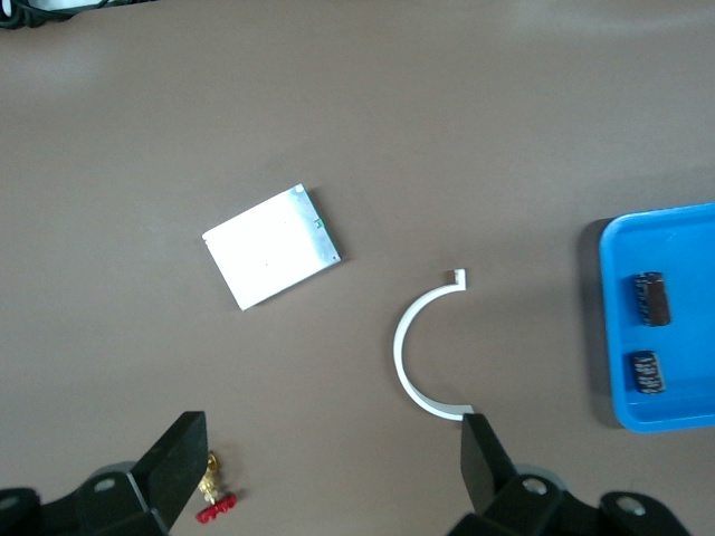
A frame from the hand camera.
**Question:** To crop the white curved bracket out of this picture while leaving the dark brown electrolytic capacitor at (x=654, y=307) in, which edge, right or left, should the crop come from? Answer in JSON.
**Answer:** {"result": "left"}

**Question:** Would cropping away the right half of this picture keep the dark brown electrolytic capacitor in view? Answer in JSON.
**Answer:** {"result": "no"}

